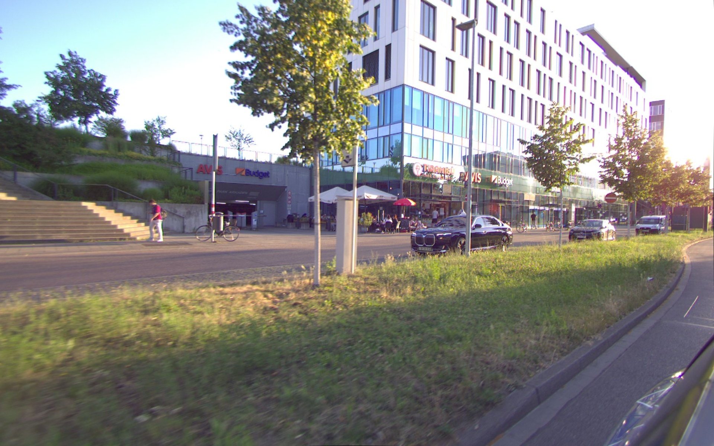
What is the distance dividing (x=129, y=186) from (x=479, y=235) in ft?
59.5

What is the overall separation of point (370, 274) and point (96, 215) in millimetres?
14024

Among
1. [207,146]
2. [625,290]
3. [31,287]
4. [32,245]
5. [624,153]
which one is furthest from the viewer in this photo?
[207,146]

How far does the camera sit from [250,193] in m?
34.4

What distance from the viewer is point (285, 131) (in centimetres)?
606

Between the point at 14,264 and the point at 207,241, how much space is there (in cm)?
696

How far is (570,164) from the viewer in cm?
1423

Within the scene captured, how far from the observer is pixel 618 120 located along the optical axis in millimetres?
20683

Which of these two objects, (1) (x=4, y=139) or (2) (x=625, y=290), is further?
(1) (x=4, y=139)

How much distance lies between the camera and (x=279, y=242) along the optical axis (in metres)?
16.6

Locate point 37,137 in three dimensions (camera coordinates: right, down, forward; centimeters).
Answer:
(-1610, -402, 1891)

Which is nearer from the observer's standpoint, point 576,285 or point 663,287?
point 576,285

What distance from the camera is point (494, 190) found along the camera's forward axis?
118 feet

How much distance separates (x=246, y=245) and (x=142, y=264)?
518 centimetres

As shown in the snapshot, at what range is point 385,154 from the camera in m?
29.0

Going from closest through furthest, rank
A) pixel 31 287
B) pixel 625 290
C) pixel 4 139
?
pixel 625 290, pixel 31 287, pixel 4 139

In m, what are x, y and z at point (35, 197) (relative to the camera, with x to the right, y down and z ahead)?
(-15.21, -0.99, 17.76)

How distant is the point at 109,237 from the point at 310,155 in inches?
465

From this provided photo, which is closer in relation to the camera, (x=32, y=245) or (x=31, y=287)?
(x=31, y=287)

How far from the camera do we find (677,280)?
8.30m

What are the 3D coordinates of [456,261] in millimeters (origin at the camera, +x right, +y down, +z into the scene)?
(2466, 979, 8739)

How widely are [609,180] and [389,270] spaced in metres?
18.1

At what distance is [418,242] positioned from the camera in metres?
13.6
